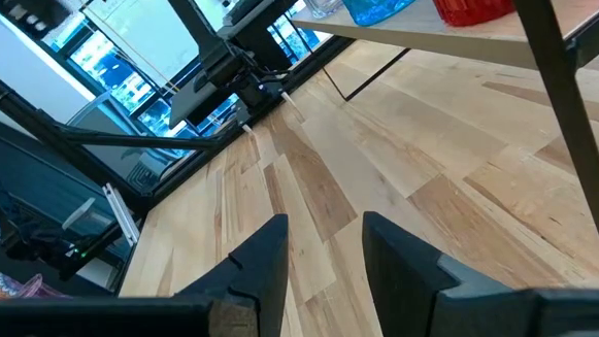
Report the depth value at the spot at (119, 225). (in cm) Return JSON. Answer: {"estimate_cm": 78.0}
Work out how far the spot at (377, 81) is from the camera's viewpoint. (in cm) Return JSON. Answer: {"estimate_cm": 50.1}
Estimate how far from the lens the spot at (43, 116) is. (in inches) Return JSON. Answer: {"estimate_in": 25.6}
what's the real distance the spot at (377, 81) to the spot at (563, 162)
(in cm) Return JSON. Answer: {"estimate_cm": 30.3}
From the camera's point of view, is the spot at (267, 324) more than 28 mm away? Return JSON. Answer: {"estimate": true}
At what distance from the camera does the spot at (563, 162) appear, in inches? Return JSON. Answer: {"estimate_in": 9.1}
